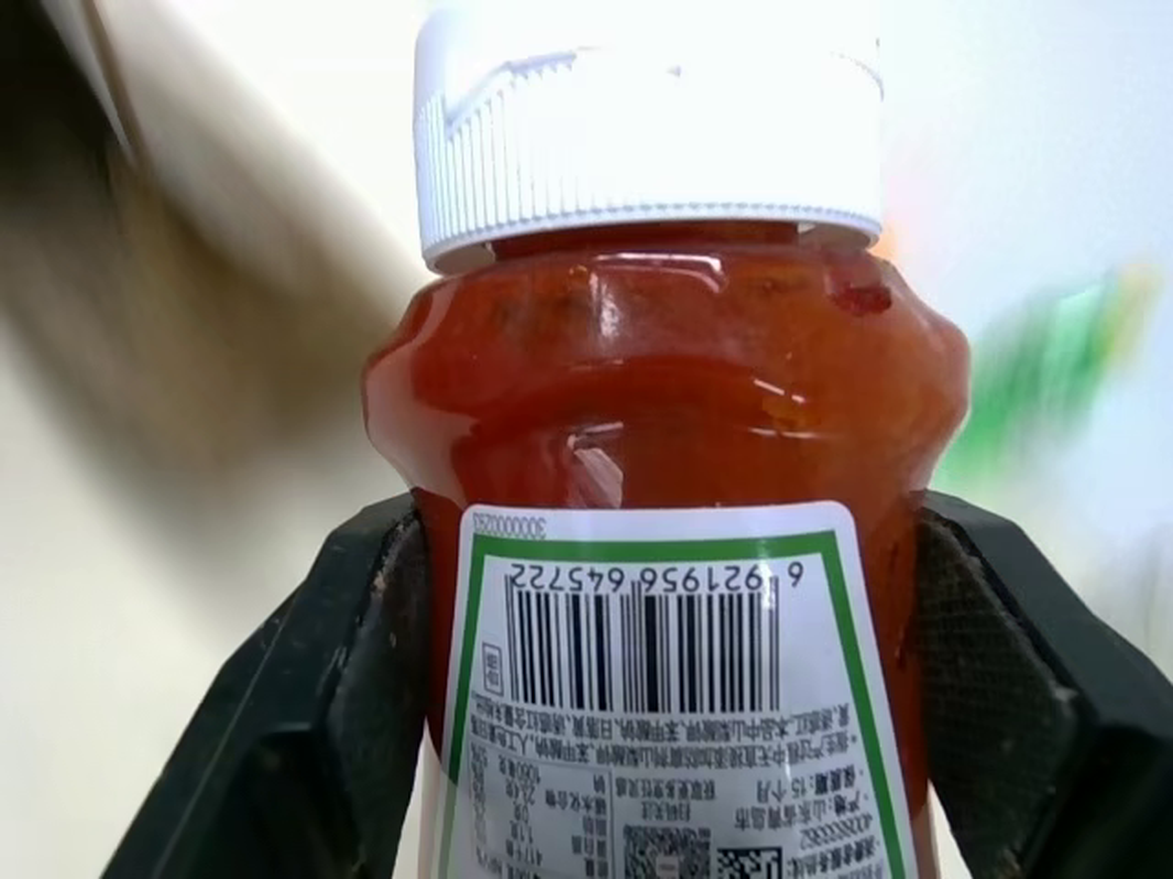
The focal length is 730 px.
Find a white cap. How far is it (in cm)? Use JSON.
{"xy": [642, 119], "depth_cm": 6.1}
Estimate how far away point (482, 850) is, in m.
0.072
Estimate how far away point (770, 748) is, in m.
0.064
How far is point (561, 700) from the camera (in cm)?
6.5
